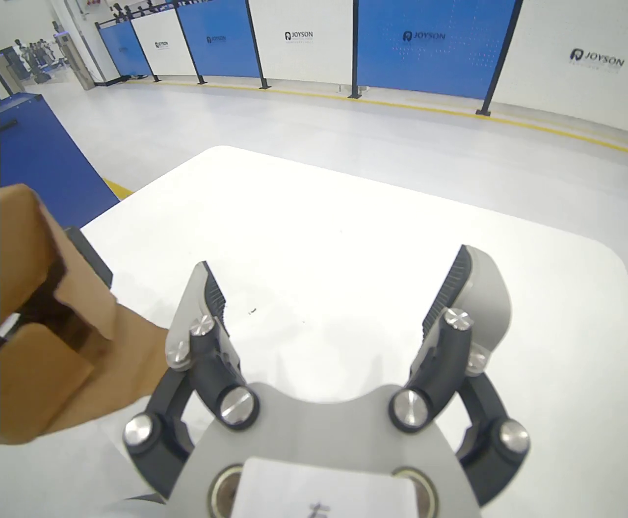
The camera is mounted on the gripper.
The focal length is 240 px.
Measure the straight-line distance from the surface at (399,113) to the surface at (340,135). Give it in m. The distance is about 0.808 metres.
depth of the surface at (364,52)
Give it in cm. It's about 260.9 centimetres away.
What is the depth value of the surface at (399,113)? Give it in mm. Its depth is about 2533 millimetres.
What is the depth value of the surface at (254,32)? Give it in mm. Estimated at 2999 millimetres.
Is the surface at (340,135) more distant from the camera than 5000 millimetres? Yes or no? no
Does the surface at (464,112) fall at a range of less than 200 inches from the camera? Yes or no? yes
